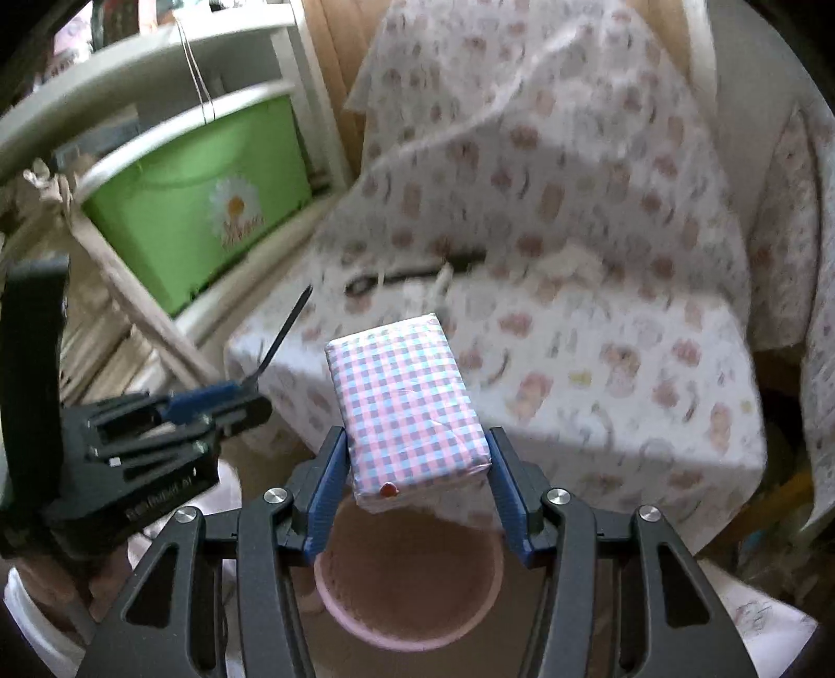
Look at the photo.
For grasp planning: is the width of the purple checked tissue pack less than 70 millimetres?
Answer: Yep
I need the purple checked tissue pack at the bear-print cloth near [621, 385]. Do I move it left or right in the picture?
Answer: right
Does moving the bear-print cloth near [621, 385] to where the purple checked tissue pack is mean moving it farther from the camera or closer to the camera?
Answer: closer
